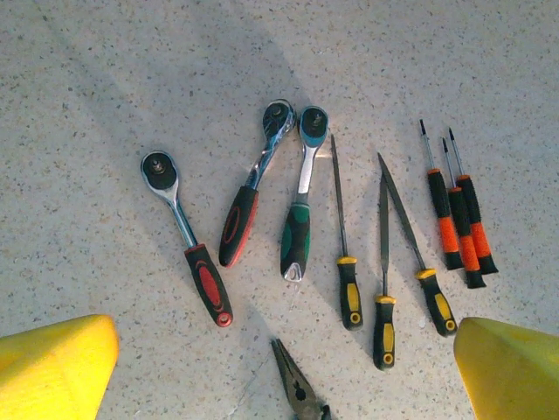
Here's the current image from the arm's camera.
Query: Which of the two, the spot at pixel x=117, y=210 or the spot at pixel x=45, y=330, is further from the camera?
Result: It's the spot at pixel x=117, y=210.
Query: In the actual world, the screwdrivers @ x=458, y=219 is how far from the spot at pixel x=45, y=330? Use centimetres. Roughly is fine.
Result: The distance is about 33 centimetres.
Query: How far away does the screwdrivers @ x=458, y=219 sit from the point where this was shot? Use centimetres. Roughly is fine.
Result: Roughly 32 centimetres from the viewpoint.
